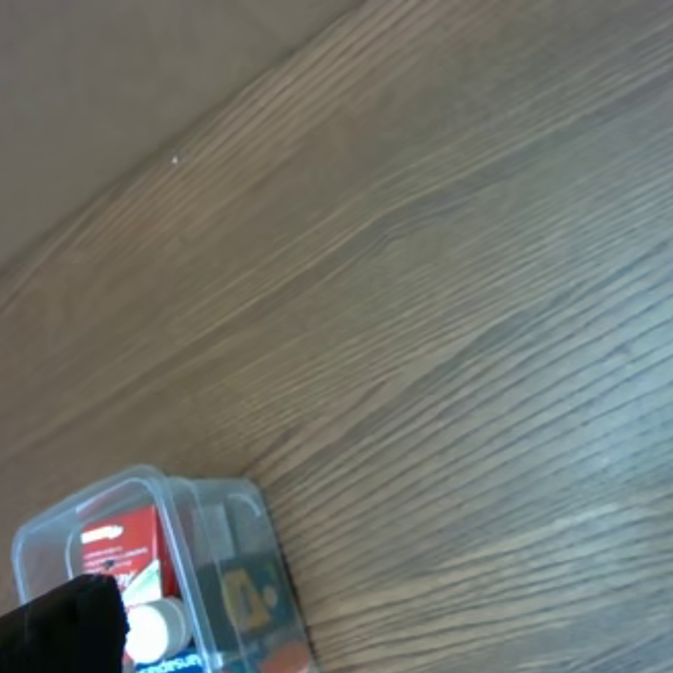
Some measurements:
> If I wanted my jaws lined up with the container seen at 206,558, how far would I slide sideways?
Left 13.5 centimetres
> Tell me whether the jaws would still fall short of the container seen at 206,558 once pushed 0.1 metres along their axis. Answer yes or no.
Yes
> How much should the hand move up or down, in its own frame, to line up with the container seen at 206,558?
Down 19.4 centimetres
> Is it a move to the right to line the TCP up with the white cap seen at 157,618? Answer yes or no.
No
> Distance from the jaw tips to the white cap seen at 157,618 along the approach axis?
22.4 centimetres
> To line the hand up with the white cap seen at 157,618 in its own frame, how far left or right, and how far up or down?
Left 16.5 centimetres and down 22.8 centimetres
